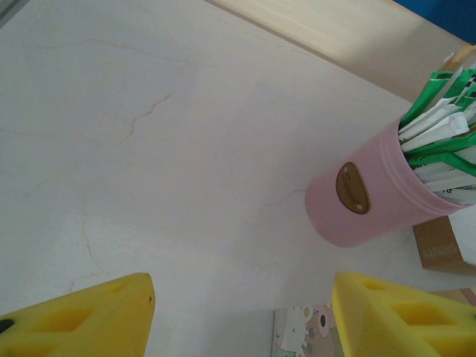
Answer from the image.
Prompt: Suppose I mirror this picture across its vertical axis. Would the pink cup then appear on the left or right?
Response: Left

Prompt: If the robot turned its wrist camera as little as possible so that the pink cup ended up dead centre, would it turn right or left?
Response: Right

